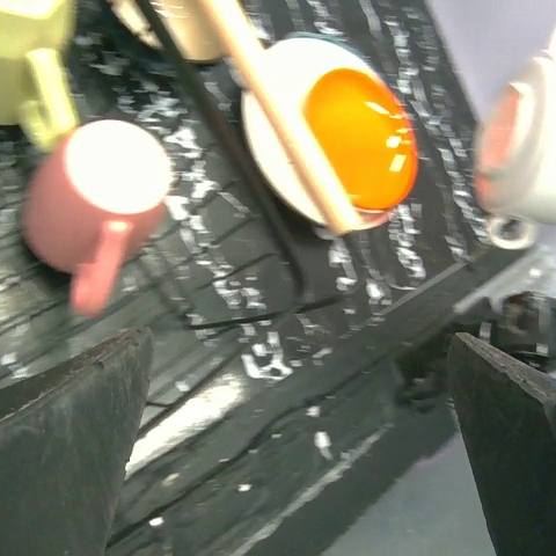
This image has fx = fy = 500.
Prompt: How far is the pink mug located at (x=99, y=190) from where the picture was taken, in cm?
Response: 27.7 cm

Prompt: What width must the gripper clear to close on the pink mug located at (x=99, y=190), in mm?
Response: 74 mm

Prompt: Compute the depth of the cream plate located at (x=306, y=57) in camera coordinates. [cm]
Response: 51.7 cm

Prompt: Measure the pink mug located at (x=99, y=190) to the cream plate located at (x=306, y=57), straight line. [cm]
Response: 32.3 cm

